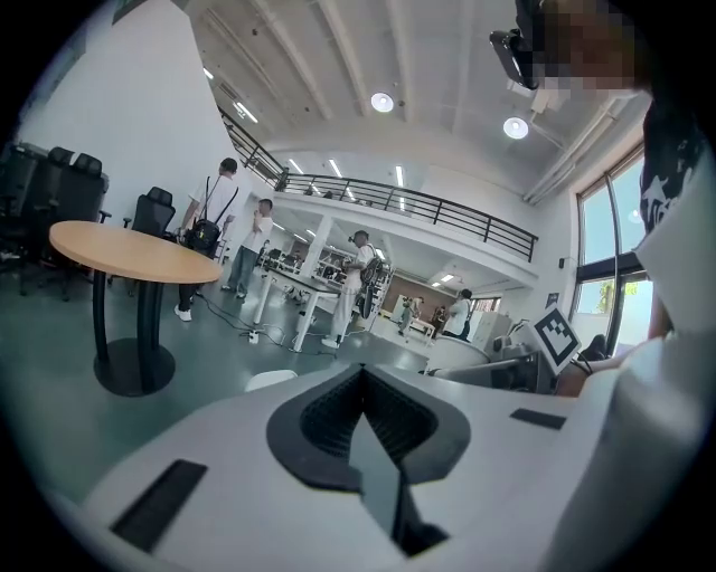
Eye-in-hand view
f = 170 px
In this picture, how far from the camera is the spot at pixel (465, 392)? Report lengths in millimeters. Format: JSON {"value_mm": 65}
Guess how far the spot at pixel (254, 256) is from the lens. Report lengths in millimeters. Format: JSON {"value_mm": 2464}
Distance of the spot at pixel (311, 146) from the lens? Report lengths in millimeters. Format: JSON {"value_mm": 4776}
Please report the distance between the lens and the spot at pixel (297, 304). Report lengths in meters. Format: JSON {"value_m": 3.465}
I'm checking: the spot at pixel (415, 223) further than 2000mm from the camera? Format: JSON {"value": true}
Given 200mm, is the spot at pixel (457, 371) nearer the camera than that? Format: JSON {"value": true}
